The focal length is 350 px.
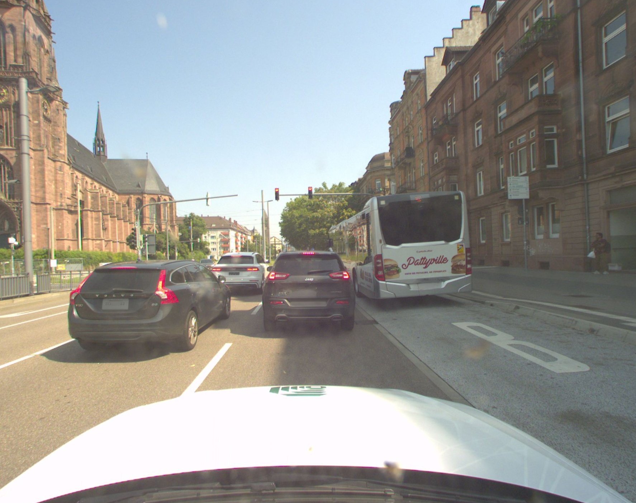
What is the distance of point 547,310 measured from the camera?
7318mm

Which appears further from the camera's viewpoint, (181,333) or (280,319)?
(280,319)

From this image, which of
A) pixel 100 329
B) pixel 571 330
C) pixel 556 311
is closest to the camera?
pixel 100 329

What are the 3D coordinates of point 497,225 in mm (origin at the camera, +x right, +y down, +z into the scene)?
(11983, -1707, 24510)

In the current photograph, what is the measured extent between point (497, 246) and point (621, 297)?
15.8m

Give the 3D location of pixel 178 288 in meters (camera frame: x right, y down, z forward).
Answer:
(-2.20, 0.57, 5.29)

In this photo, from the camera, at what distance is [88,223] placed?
214ft

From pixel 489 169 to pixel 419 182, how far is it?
13.4 m

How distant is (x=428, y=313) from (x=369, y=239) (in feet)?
7.72

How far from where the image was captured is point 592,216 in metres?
16.8

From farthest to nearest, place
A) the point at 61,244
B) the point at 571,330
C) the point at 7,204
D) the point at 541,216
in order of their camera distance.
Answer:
the point at 61,244 > the point at 7,204 > the point at 541,216 > the point at 571,330

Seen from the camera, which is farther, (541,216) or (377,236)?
(541,216)

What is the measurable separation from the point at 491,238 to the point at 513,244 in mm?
2462

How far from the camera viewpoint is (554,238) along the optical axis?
18.9 meters

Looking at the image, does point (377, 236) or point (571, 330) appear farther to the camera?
point (377, 236)

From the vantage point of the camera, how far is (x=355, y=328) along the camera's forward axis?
6803 mm

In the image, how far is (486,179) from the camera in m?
25.6

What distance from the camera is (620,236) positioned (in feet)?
53.3

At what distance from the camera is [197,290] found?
19.2 ft

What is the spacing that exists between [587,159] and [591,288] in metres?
8.53

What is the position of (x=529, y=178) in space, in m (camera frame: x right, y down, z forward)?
(9.55, -3.27, 16.62)

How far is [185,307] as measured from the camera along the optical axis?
512 centimetres

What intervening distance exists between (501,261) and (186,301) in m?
23.5
